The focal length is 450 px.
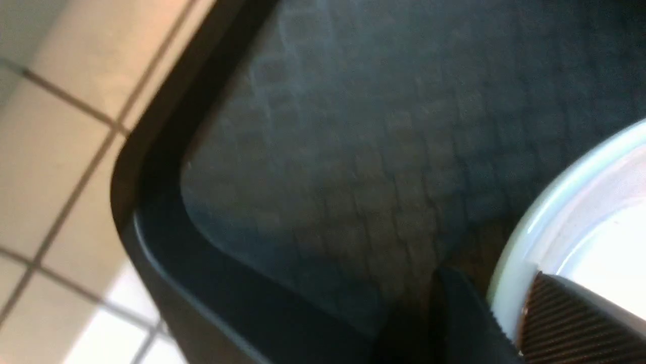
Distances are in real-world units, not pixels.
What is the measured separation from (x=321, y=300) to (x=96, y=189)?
6.9cm

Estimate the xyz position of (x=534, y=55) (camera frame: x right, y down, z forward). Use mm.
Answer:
(57, -36, 126)

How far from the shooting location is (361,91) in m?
0.124

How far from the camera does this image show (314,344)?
120 mm

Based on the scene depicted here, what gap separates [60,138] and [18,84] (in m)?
0.017

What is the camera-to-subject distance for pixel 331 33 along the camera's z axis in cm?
12.1

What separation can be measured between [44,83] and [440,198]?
11.1 centimetres

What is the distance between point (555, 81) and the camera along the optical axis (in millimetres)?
127

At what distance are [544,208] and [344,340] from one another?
6.3 centimetres

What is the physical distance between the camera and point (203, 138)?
4.78 inches

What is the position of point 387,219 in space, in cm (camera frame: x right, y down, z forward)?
(1.8, 0.9, 12.9)

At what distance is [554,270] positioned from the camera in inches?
4.84

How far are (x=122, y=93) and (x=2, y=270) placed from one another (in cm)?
6.0

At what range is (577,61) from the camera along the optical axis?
12.7 cm

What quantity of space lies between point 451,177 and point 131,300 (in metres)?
0.097

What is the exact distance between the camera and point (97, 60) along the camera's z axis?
0.390 ft

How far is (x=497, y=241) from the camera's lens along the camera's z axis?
0.437 feet

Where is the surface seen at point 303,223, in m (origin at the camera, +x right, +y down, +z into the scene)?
(-0.006, 0.010, 0.128)
